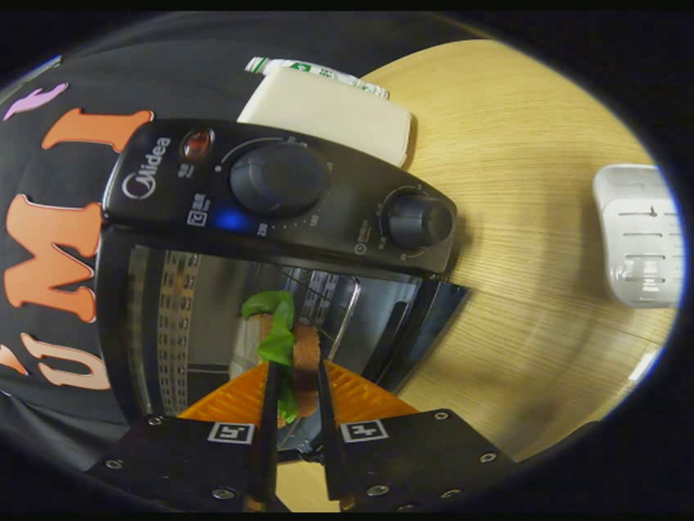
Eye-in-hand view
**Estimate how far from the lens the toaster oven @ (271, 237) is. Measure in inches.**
4.3in

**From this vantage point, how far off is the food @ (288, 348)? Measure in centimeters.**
13.7cm

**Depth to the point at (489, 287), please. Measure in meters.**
0.147m

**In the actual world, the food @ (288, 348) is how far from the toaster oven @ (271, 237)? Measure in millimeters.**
72mm

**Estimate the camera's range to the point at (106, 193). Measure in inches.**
2.9in

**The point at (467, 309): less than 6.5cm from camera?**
No

